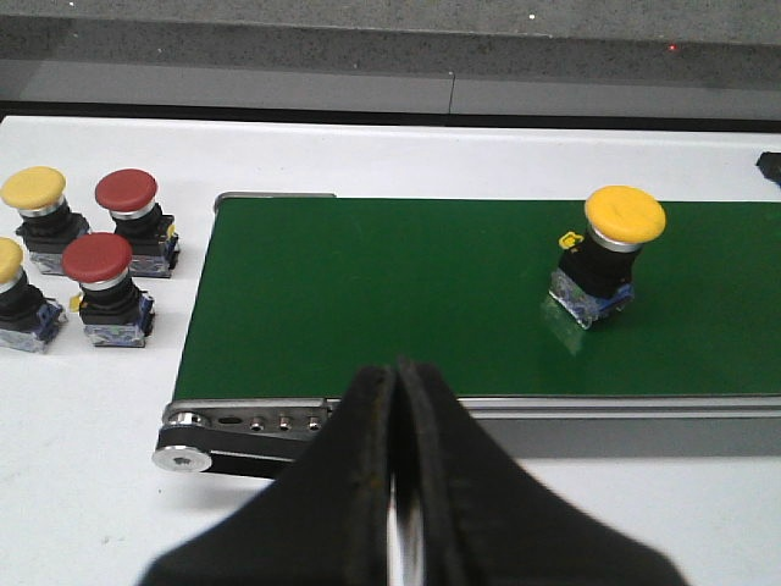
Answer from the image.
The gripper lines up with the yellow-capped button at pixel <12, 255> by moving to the left.
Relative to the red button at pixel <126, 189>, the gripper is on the right.
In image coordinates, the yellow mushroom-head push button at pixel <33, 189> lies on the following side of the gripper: left.
